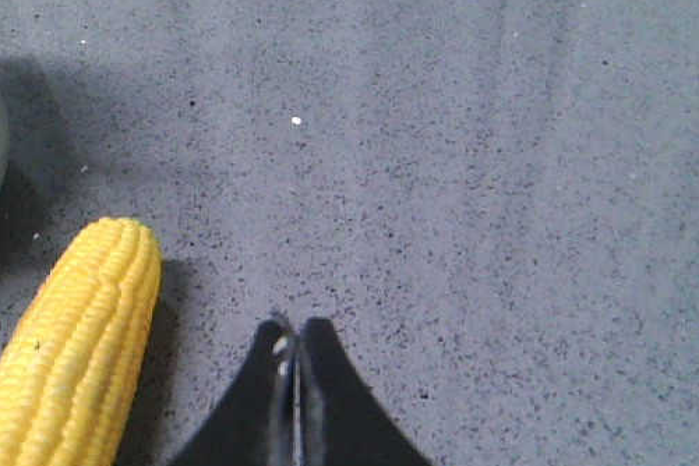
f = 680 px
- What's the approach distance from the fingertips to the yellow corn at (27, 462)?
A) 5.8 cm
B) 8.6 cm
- A
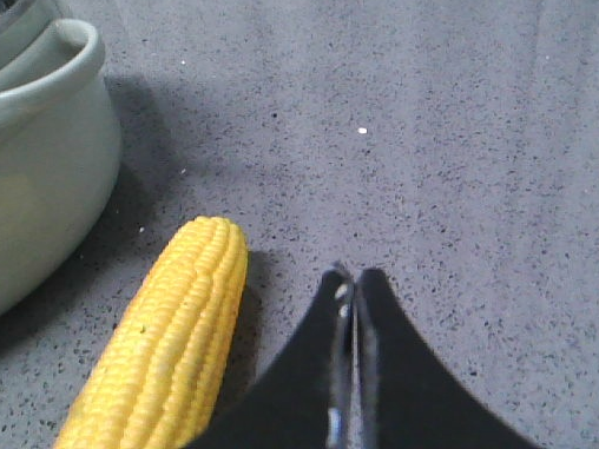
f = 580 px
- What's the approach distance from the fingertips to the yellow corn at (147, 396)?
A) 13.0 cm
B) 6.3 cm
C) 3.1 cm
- B
